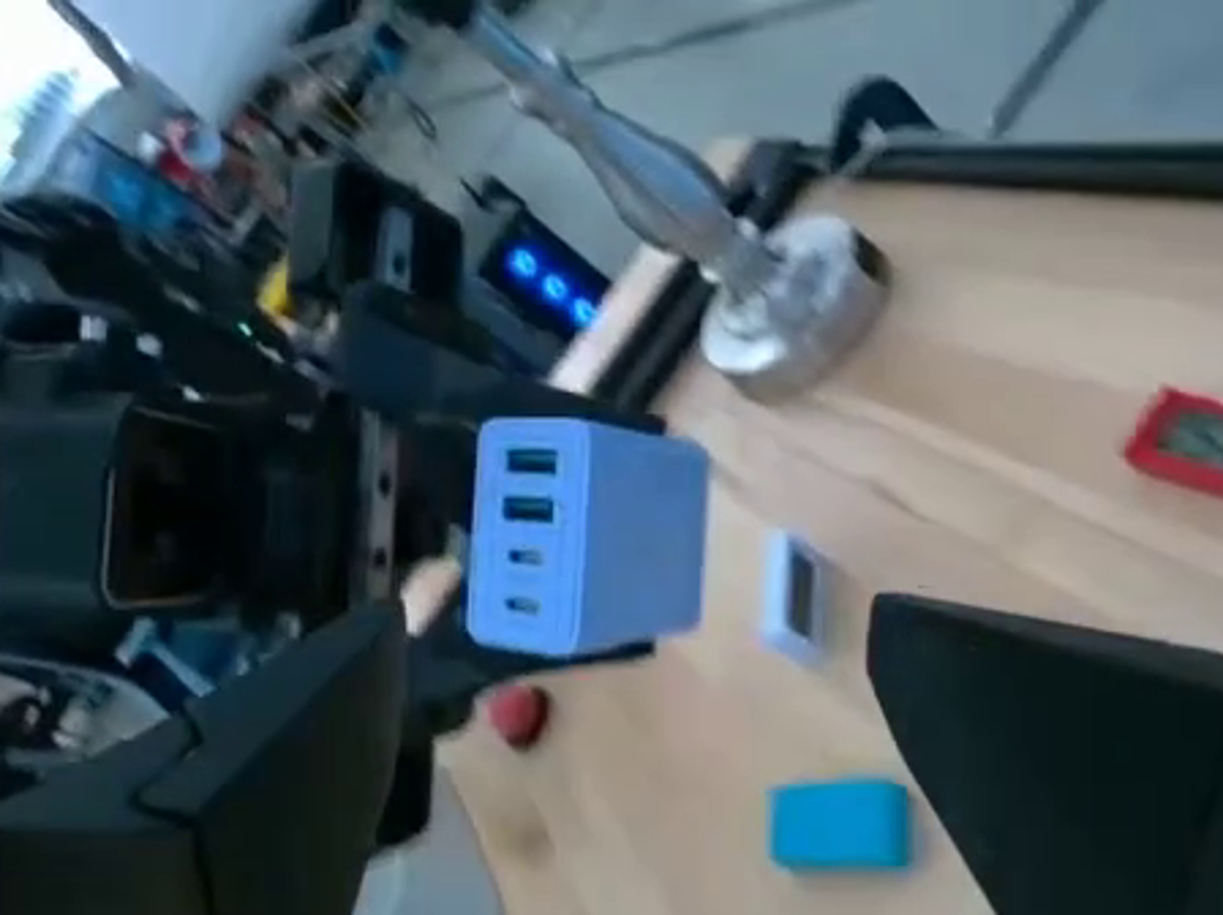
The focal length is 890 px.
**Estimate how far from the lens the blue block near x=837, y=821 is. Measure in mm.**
384 mm.

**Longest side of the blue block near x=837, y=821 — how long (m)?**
0.062 m.

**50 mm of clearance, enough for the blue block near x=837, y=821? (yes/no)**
Yes.

